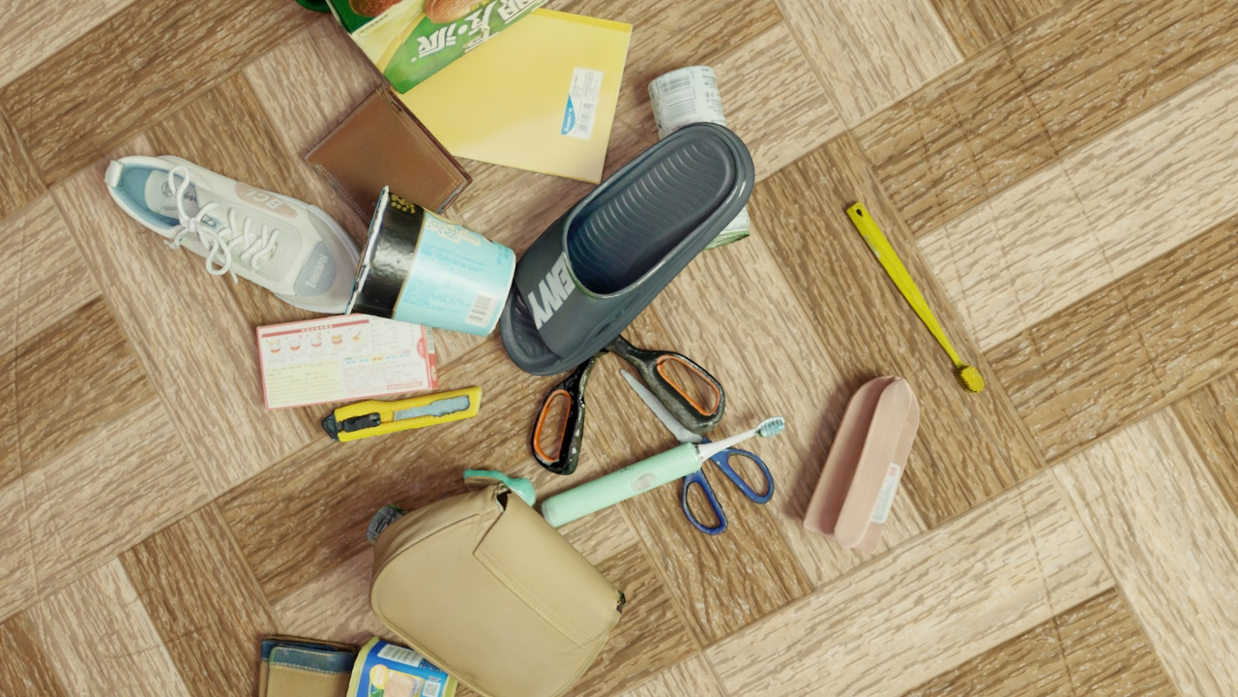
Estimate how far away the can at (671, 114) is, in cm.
74.9
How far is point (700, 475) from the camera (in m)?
0.77
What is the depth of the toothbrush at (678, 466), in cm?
75.9
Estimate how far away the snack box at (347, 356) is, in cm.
79.9
